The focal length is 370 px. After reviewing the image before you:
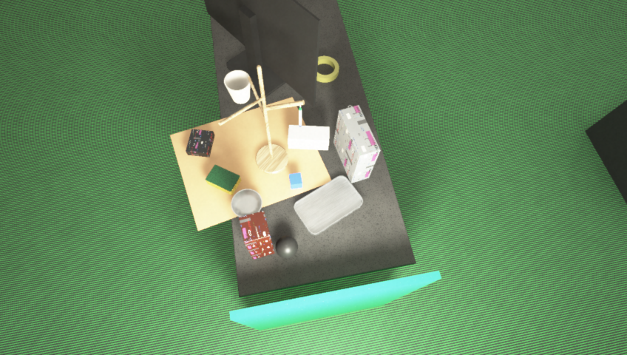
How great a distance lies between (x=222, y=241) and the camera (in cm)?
174.8

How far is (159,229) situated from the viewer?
1760mm

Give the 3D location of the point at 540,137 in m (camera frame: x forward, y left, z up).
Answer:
(2.059, -1.280, 0.223)

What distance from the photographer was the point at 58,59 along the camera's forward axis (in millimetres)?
2160

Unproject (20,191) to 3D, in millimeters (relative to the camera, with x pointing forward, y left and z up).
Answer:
(1814, 1455, -68)

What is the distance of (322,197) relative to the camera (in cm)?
117.7

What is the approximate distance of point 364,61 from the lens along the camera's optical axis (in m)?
2.241

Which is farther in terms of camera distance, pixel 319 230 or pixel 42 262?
pixel 42 262

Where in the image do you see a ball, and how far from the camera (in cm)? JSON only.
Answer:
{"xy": [286, 247], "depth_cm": 104.3}

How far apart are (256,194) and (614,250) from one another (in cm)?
180.9

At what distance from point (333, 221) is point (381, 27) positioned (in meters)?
1.687

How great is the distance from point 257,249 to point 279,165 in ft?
1.032

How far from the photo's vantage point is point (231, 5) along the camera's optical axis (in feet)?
3.971

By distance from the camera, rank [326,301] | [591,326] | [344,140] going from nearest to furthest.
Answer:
[326,301]
[344,140]
[591,326]

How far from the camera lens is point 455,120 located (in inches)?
82.09

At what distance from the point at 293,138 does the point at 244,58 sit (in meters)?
0.430

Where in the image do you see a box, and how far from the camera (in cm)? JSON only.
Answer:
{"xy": [256, 234], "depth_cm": 92.1}

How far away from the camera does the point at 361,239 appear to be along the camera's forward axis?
1.127 m

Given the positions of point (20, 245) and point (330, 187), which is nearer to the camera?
point (330, 187)
